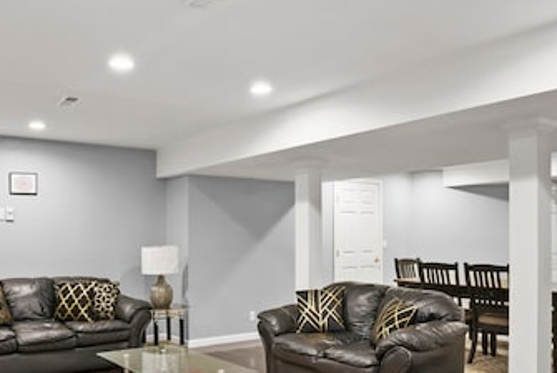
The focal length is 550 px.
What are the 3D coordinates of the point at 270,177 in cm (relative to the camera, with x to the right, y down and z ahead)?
(-13, -10, 708)

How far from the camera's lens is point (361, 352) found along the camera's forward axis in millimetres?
3988

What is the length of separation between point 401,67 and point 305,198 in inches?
87.4

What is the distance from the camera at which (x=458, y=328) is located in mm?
4135

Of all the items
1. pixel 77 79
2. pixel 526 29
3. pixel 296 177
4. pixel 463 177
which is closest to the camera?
pixel 526 29

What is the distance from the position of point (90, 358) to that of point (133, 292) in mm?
1705

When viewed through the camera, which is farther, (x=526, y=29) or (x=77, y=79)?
(x=77, y=79)

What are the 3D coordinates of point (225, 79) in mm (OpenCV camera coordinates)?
(-404, -776, 4091)

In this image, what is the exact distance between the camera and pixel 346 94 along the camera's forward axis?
4.44 metres

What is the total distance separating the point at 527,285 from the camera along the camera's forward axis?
381 centimetres

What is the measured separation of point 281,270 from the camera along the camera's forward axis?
749 cm

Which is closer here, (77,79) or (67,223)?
(77,79)

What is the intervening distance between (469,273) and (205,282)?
2.98m

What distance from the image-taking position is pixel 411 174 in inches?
364

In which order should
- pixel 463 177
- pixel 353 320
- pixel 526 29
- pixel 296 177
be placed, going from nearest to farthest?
pixel 526 29
pixel 353 320
pixel 296 177
pixel 463 177

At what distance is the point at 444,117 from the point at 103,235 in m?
4.26

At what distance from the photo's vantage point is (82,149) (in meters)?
6.39

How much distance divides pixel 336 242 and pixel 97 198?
3522mm

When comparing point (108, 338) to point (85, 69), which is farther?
point (108, 338)

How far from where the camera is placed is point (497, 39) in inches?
137

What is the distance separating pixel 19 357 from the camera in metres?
4.56

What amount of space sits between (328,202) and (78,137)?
3680 millimetres

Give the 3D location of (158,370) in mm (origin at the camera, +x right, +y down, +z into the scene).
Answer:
(-789, 1212, 3442)
